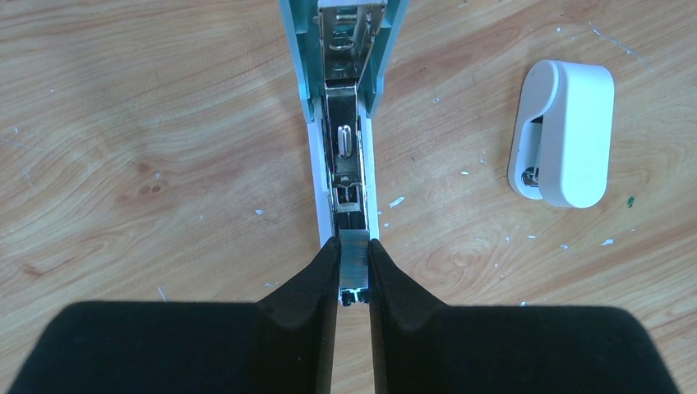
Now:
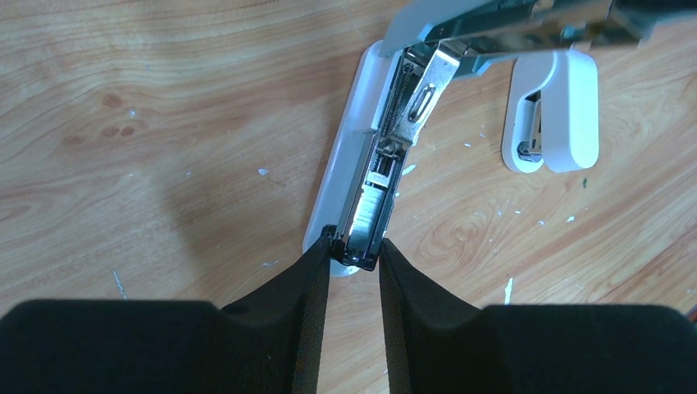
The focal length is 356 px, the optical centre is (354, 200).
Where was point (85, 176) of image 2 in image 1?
[133, 223]
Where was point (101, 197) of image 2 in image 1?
[144, 236]
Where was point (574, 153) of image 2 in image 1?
[568, 193]
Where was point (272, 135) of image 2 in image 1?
[264, 181]
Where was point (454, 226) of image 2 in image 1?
[450, 253]
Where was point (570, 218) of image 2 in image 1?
[608, 241]
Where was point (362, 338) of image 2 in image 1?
[358, 347]
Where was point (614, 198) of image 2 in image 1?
[680, 216]
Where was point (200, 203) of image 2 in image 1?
[213, 238]
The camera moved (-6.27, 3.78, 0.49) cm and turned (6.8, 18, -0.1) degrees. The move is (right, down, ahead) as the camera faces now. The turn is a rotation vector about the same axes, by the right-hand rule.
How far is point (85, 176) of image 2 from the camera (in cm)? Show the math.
In image 1: (133, 223)
Lens distortion: small
Corrected for the turn = (133, 223) rotated by (-6.8, -18, 0.1) degrees = (-75, 280)
Shift in x = -75 - 85 = -160 px
Pixels from centre = -75 - 354 = -429 px
Depth = (focal length * move right - pixels from centre * move ahead) / shift = (356 * (-6.27) - (-429) * 0.49) / (-160) = (-2232.12 - (-210.21)) / (-160) = -2021.91 / (-160) = 12.6 cm
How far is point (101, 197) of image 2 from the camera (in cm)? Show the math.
In image 1: (144, 236)
Lens distortion: small
Corrected for the turn = (144, 236) rotated by (-6.8, -18, 0.1) degrees = (-58, 297)
Shift in x = -58 - 101 = -159 px
Pixels from centre = -58 - 354 = -412 px
Depth = (focal length * move right - pixels from centre * move ahead) / shift = (356 * (-6.27) - (-412) * 0.49) / (-159) = (-2232.12 - (-201.88)) / (-159) = -2030.24 / (-159) = 12.8 cm
